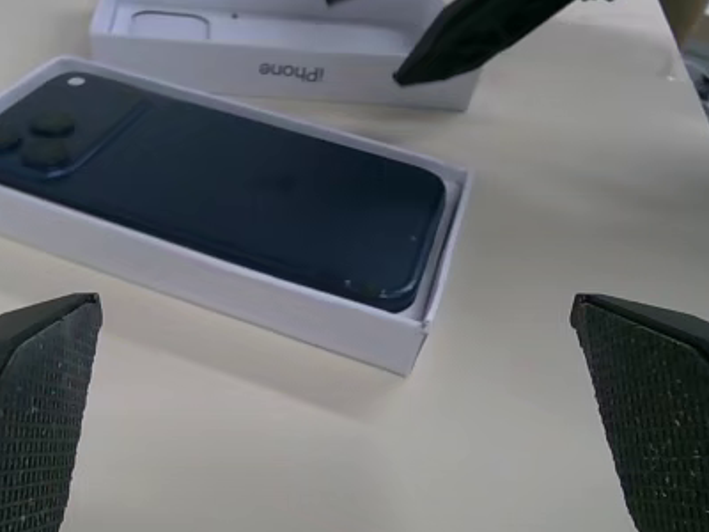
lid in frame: yes
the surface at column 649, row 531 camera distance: 0.087 m
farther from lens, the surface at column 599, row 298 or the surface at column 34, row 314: the surface at column 599, row 298
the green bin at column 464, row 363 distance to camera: not in view
